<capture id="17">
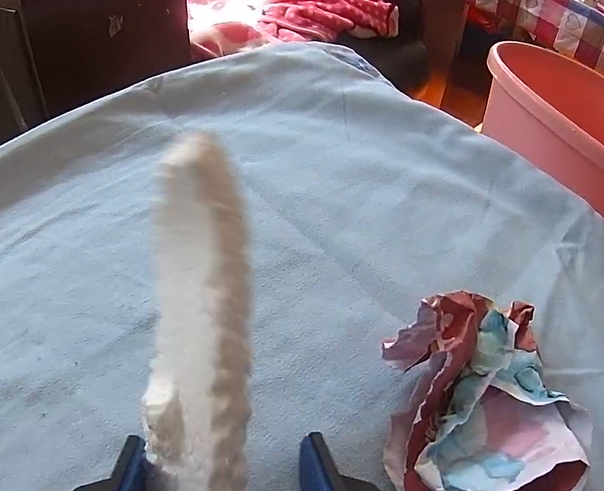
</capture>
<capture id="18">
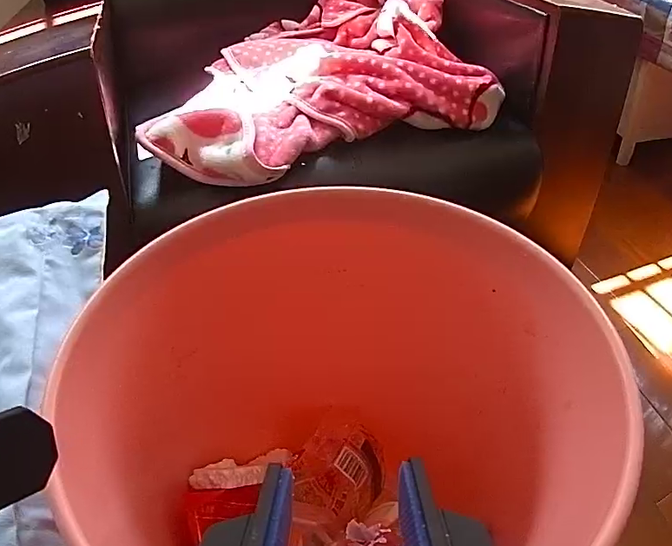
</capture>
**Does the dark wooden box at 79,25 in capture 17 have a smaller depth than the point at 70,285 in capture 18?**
Nope.

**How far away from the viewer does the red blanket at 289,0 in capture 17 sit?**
713 millimeters.

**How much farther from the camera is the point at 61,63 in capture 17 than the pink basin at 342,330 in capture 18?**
69 millimeters.

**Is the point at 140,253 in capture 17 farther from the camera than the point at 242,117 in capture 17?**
Nope.

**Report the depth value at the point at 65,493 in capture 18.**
146 millimeters.

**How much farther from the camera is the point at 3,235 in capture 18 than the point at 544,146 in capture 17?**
45 millimeters.

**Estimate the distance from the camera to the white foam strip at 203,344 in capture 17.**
89 millimeters.

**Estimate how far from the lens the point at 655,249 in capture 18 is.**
1095 millimeters.

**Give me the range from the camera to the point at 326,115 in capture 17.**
261 millimeters.

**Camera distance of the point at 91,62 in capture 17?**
393 millimeters.

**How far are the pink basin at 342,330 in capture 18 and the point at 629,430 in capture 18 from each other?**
174 millimeters.

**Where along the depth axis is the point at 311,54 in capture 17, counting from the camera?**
290 millimeters.

